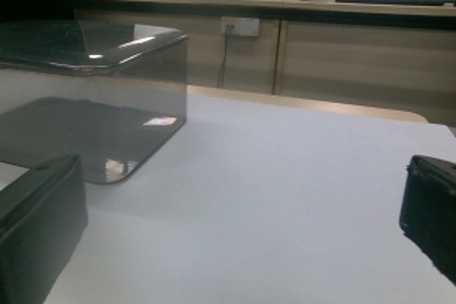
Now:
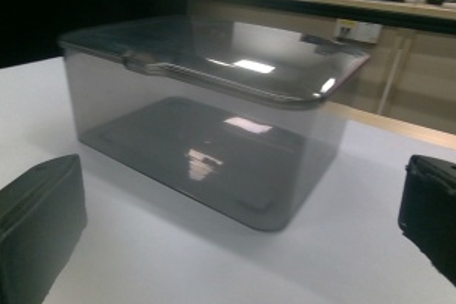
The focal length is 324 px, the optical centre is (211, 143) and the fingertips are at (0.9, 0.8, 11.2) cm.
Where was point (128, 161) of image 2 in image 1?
out of view
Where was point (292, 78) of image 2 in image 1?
[101, 52]
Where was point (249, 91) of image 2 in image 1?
[56, 67]
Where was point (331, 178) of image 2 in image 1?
[177, 139]
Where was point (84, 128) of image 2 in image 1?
out of view
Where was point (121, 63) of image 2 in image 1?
out of view
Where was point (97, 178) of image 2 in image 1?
out of view
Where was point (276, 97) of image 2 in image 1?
[75, 68]
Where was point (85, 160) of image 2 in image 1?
out of view
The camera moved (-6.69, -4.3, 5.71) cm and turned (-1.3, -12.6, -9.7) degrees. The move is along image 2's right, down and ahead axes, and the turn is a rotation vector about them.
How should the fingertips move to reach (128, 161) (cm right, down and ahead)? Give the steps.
In image 1: out of view, so can't triangulate
Depth by eye ~ 28.3 cm
Right of the camera = (x - centre x) * depth / focal length = (128 - 211) * 28.3 / 324 = -7.2 cm
Down from the camera = (y - centre y) * depth / focal length = (161 - 143) * 28.3 / 324 = 1.6 cm
From the fingertips = (right, down, depth) - fingertips = (-7.2, 1.6, 28.3) - (0.9, 0.8, 11.2) = (-8.1, 0.8, 17.1) cm
Is that point where the fingertips would close? no
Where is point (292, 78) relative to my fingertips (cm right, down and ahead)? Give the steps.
In image 1: (101, 52)
Lens distortion: small
Without the rotation = (101, 52) rotated by (1.3, 12.6, 9.7) degrees = (192, 37)
Shift in x = 192 - 292 = -100 px
Pixels from centre = 192 - 211 = -19 px
Depth = (focal length * move right - pixels from centre * move ahead) / shift = (324 * (-6.69) - (-19) * 5.71) / (-100) = (-2167.56 - (-108.49)) / (-100) = -2059.07 / (-100) = 20.6 cm
Right of the camera = (x - centre x) * depth / focal length = (292 - 211) * 20.6 / 324 = 5.2 cm
Down from the camera = (y - centre y) * depth / focal length = (78 - 143) * 20.6 / 324 = -4.1 cm
From the fingertips = (right, down, depth) - fingertips = (5.2, -4.1, 20.6) - (0.9, 0.8, 11.2) = (4.3, -4.9, 9.4) cm
Is that point where the fingertips would close? no
